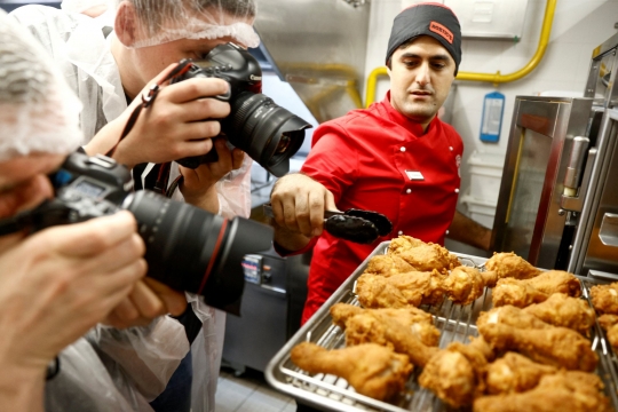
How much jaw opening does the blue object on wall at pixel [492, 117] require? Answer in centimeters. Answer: 5.9
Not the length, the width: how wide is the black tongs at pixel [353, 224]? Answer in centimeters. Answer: 4.9
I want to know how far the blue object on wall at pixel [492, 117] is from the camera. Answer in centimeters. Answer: 173.9
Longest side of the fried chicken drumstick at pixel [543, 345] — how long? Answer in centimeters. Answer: 14.4
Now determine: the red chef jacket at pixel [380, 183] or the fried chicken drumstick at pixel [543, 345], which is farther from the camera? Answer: red chef jacket
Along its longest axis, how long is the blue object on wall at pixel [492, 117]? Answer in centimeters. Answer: 15.9
